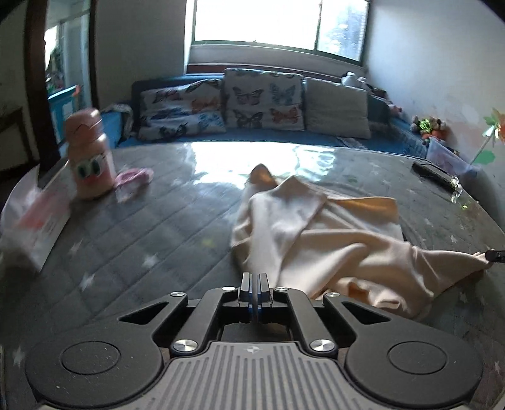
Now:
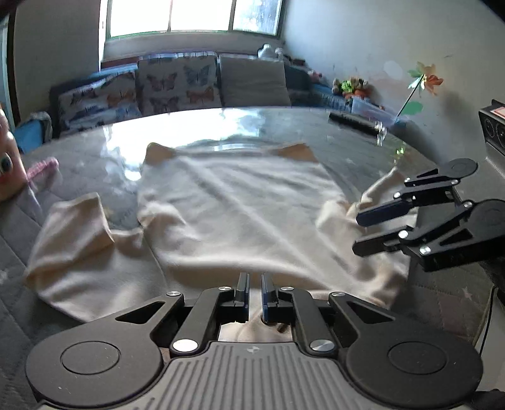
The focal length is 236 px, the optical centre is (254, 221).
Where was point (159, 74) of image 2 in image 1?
[245, 88]
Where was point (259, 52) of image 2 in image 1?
[343, 78]
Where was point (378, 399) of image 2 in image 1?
on the gripper
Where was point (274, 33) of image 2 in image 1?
[357, 59]
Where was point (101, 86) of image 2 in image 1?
[185, 89]
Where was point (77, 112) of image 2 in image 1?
[159, 111]
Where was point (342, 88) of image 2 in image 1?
[420, 127]
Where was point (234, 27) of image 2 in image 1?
[319, 48]
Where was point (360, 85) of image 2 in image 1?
[438, 125]
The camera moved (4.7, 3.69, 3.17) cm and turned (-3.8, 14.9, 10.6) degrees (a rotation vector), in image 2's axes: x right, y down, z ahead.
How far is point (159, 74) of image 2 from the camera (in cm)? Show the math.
In image 1: (245, 88)
Lens distortion: too large to triangulate
Depth by eye: about 134.7 cm
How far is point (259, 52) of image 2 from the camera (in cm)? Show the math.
In image 1: (343, 78)
Lens distortion: too large to triangulate
Depth by eye: about 183.1 cm
